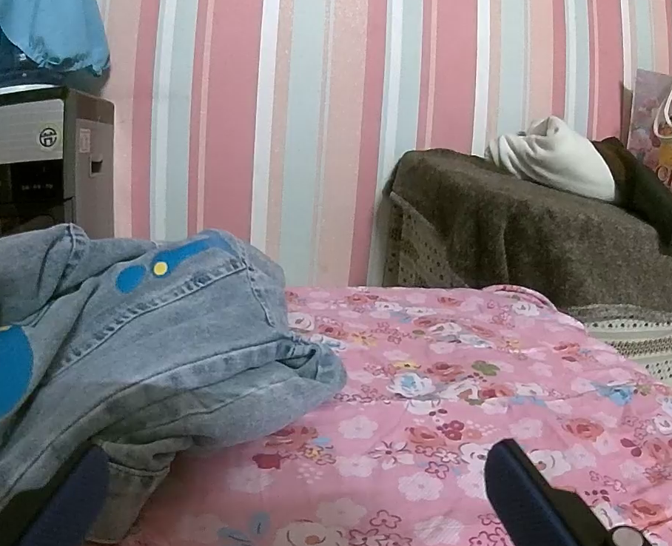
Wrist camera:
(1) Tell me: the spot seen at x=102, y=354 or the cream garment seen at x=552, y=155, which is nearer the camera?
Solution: spot seen at x=102, y=354
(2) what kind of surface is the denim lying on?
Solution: A bed with a floral sheet
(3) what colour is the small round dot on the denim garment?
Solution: The small dot is yellow.
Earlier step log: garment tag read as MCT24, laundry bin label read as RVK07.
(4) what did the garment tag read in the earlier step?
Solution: The garment tag read MCT24.
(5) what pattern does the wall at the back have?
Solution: The wall has vertical stripes.
